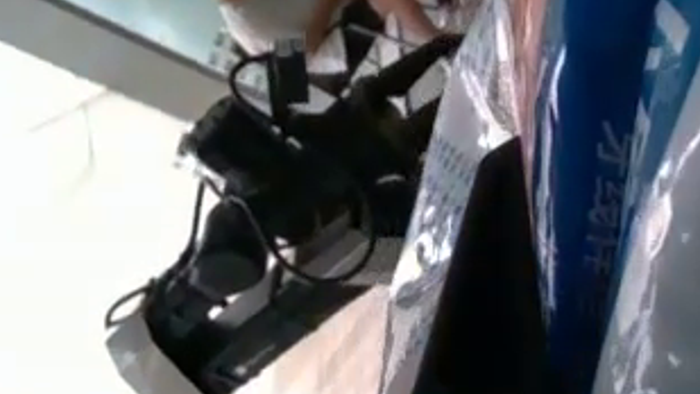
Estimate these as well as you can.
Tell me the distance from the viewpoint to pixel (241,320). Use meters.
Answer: Estimated at 0.696 meters.
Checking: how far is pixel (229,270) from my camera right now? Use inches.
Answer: I'd say 26.1 inches.
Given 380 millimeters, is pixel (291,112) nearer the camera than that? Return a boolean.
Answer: False
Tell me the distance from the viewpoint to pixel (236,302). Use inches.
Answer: I'd say 27.1 inches.
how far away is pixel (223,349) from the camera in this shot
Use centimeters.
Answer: It's 71.2 centimeters away.
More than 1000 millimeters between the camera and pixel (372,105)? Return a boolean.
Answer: False
